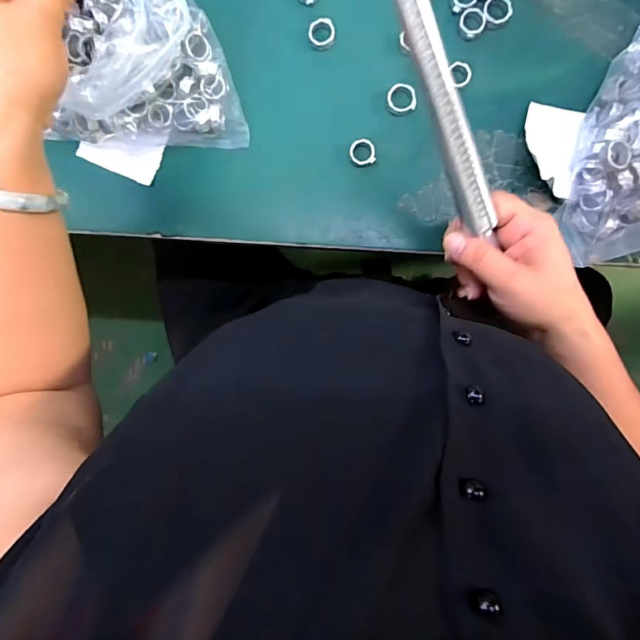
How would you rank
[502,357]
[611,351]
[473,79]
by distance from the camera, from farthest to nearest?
[473,79]
[611,351]
[502,357]

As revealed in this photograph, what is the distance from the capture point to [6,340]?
26.0cm

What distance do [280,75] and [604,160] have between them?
26.4 centimetres

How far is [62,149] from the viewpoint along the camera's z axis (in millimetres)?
349

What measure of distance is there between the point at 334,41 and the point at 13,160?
260 millimetres

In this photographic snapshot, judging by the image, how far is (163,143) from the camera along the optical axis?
13.92 inches

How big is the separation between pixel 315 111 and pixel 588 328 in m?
0.272

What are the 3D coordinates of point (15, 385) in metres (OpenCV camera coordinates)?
(-0.196, 0.042, 0.262)

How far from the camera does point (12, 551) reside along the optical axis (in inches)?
5.89

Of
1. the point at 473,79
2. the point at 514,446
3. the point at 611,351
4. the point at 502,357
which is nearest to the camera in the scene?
the point at 514,446

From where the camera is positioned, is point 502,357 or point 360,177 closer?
point 502,357

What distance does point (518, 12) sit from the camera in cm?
33.6

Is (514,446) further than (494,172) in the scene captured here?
No

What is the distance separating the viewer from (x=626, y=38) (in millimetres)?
331

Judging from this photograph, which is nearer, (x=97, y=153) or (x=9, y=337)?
(x=9, y=337)

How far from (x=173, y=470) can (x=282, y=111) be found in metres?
0.301

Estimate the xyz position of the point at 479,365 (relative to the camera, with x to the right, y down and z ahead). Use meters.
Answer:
(0.089, 0.026, 0.229)

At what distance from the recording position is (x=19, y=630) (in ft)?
0.424

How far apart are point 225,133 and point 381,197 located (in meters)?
0.144

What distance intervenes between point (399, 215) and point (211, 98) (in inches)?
7.30

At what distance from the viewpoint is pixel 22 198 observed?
0.785ft

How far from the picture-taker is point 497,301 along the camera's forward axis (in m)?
0.283

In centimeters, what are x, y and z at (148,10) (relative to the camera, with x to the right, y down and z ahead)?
(-12.3, -22.2, 29.2)
